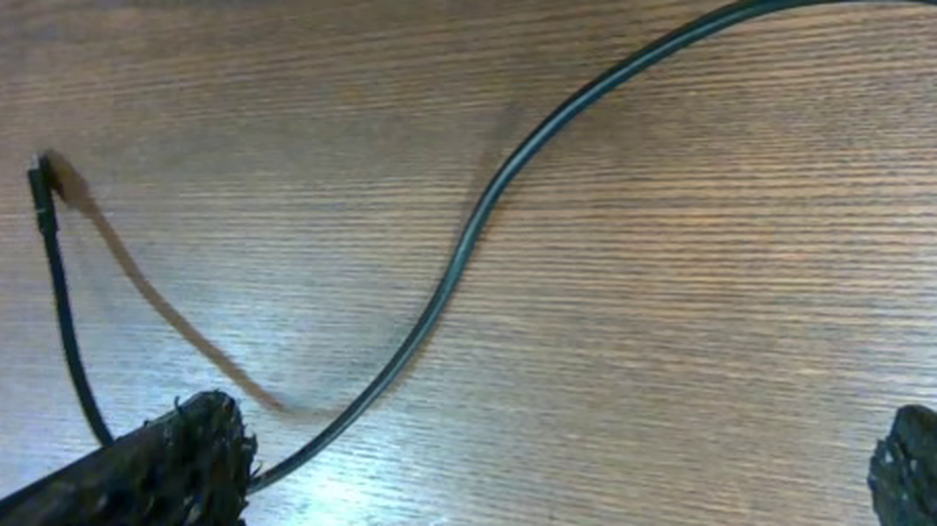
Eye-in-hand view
- From the wrist camera, does the long thin black charger at (506, 172) show up left or right of the gripper?
1) right 2) left
- 2) left
- What is the remaining forward travel for the fingers to reach the long thin black charger at (506, 172)?
1) 2.0in 2) 0.9in 3) 4.2in
- 3) 4.2in
